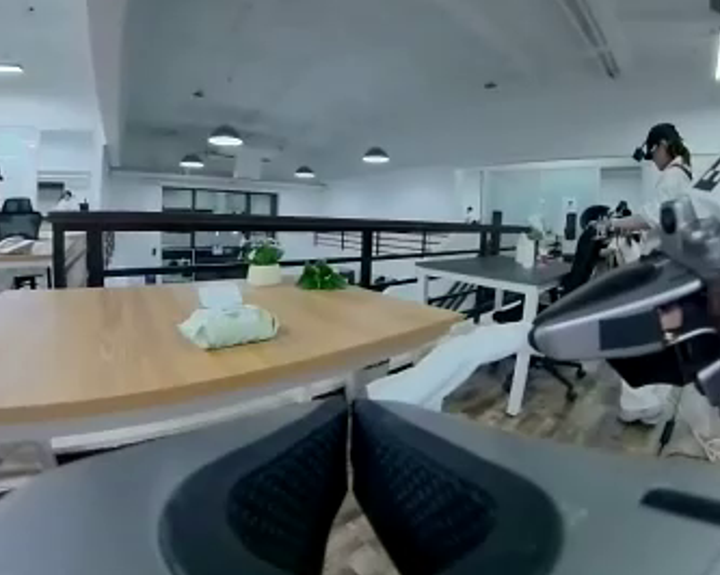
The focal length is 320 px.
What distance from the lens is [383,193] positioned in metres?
6.723

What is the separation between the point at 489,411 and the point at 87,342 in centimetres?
188.1

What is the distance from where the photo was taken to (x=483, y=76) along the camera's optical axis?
4.446 m

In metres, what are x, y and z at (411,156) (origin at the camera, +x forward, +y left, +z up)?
(6.053, -1.046, 2.562)

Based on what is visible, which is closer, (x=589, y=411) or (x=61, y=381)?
(x=61, y=381)

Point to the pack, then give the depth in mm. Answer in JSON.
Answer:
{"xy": [228, 325], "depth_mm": 603}

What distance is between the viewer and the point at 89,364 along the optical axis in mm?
460

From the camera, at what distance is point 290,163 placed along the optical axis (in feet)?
22.105

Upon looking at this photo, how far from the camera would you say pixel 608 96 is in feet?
13.055

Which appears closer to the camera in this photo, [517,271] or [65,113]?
[517,271]

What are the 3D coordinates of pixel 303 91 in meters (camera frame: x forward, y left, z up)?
(4.864, 0.945, 3.310)

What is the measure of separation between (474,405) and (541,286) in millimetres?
801

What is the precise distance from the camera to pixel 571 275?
5.912 ft

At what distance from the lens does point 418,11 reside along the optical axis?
3.034 metres

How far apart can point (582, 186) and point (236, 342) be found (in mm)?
6323

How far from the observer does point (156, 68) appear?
356.4 cm

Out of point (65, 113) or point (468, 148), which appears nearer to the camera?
point (65, 113)

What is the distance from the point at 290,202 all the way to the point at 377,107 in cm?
280.1
